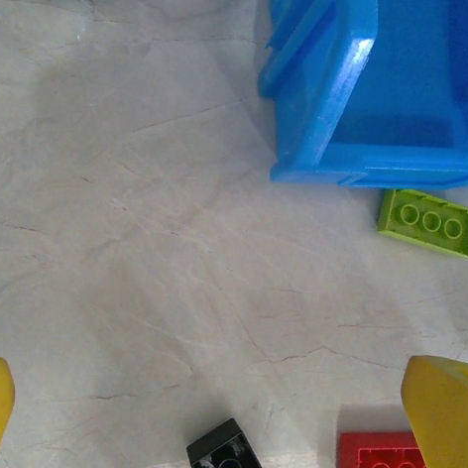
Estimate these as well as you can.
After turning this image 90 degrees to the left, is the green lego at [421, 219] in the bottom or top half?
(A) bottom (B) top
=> B
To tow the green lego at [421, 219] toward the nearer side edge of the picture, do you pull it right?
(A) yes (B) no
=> A
